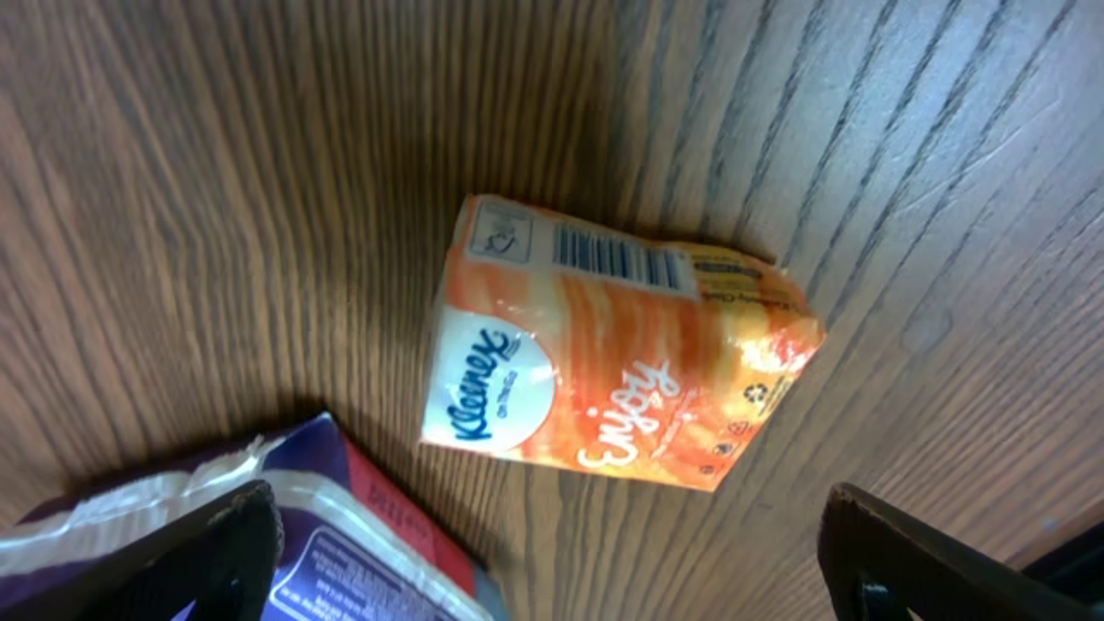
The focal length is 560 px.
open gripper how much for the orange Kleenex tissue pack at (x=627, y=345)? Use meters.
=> ~0.069 meters
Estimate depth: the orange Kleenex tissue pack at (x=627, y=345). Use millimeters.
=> ~105 millimeters
